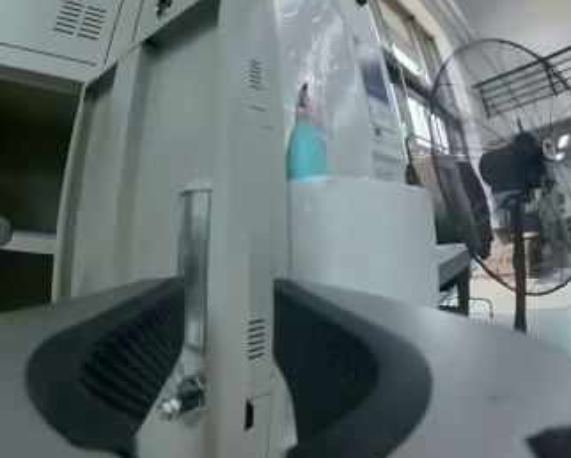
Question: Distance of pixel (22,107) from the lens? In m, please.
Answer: Close to 0.281 metres.

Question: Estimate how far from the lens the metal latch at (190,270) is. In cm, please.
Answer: Around 14.2 centimetres.

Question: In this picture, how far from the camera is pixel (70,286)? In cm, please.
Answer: About 25.2 centimetres from the camera.

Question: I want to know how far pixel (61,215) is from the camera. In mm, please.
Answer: 243 millimetres.

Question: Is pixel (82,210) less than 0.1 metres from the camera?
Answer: no

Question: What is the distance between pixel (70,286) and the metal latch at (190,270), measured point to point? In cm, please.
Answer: Roughly 22.4 centimetres in a straight line.

